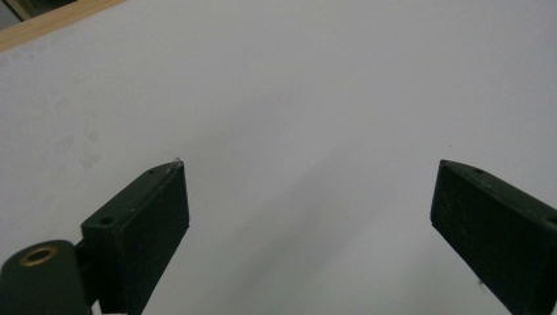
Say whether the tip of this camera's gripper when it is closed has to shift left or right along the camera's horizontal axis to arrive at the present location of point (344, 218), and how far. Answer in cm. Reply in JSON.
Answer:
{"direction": "right", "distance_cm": 3.0}

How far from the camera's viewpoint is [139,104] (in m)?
0.23

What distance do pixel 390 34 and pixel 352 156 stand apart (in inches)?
5.43

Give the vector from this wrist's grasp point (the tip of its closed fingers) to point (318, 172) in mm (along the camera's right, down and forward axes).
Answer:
(16, 2, 74)

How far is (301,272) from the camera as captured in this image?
15.4cm

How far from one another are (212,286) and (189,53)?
20.1 centimetres

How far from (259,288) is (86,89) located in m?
0.22

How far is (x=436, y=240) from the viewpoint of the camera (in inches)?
6.29

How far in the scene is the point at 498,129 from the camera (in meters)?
0.20

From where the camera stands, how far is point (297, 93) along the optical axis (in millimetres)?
224

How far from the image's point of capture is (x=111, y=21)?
291 millimetres

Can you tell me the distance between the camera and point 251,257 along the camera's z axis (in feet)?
0.52

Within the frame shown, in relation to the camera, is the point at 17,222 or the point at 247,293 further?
the point at 17,222

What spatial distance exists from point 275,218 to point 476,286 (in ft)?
0.37

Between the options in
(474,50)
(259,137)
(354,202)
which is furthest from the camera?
(474,50)

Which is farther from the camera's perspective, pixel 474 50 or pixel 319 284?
pixel 474 50

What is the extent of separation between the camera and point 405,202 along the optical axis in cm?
17.2

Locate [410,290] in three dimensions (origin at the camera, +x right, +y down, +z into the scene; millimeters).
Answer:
(68, 69, 147)

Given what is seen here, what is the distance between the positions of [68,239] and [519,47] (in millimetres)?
365

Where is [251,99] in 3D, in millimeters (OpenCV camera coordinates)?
(-21, -46, 224)

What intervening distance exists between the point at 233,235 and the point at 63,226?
0.355ft

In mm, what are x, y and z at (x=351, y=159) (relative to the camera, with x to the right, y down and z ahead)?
(48, 1, 191)

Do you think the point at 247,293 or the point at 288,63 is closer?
the point at 247,293

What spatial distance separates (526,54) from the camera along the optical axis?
234 millimetres

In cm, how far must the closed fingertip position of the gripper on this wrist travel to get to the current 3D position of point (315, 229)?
6.5

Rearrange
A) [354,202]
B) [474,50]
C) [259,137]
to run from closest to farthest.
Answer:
1. [354,202]
2. [259,137]
3. [474,50]

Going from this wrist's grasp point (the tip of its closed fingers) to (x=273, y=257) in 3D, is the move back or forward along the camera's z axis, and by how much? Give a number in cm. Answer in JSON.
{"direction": "forward", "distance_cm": 4.5}
